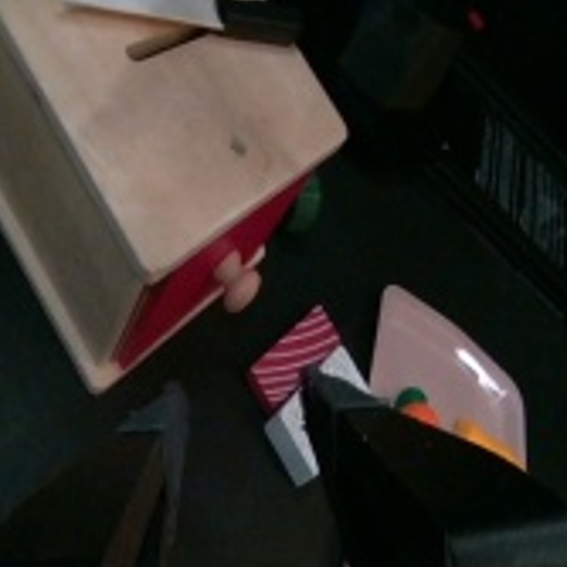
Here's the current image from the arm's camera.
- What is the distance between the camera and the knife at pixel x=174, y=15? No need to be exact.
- Depth: 251 mm.
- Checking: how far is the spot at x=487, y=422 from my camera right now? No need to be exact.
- 438 mm or so.
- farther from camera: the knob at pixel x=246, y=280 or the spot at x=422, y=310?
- The spot at x=422, y=310 sits farther back.
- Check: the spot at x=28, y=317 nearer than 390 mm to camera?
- Yes.
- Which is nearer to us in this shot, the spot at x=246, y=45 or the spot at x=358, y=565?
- The spot at x=358, y=565, it seems.
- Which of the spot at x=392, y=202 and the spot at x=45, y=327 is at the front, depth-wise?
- I'd say the spot at x=45, y=327.
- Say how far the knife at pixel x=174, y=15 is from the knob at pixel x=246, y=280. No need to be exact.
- Around 111 mm.
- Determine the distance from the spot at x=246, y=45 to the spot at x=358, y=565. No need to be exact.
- 221 mm or so.
